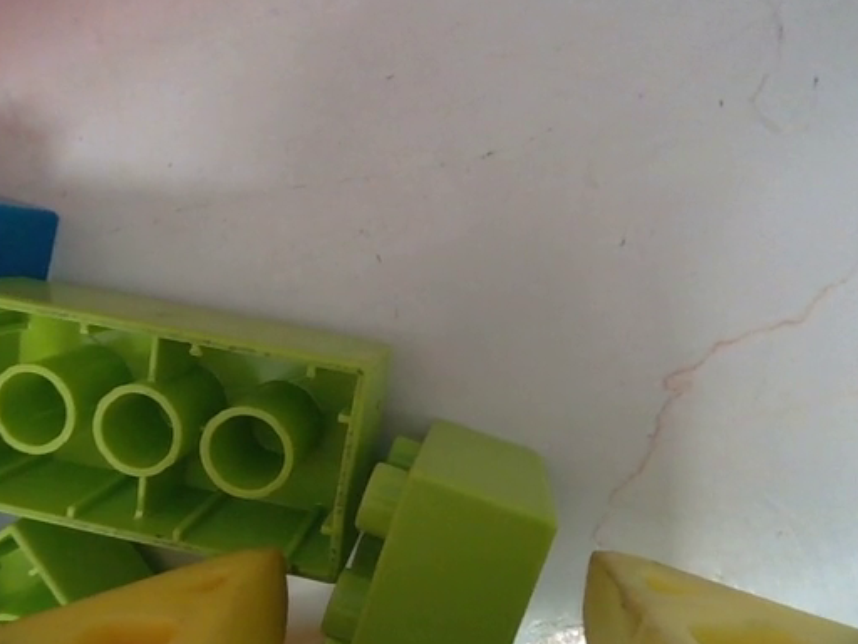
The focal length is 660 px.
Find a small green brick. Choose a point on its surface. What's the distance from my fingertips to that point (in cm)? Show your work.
Where the fingertips would meet: pixel (436, 584), depth ≈ 9.4 cm
Small green brick: pixel (439, 584), depth ≈ 8.3 cm
Forward = object depth − fingertip depth = 8.3 − 9.4 = -1.1 cm
Right of the fingertips ≈ 0.0 cm
Down from the fingertips ≈ -0.4 cm
Distance = √(forward² + right² + down²) = √((-1.1)² + 0.0² + (-0.4)²) = 1.2 cm
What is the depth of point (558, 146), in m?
0.10
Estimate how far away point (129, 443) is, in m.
0.10
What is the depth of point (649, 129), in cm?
10.3
